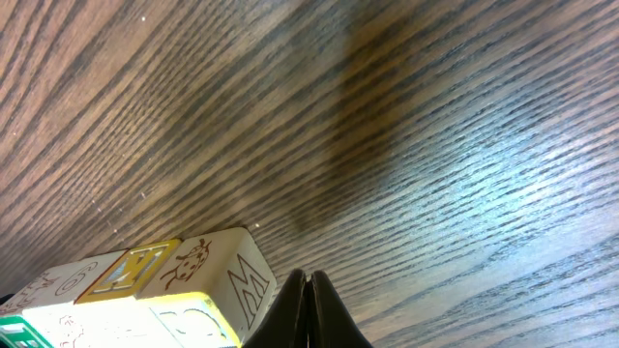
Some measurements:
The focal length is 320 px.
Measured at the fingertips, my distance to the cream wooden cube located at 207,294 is 2.9 centimetres.
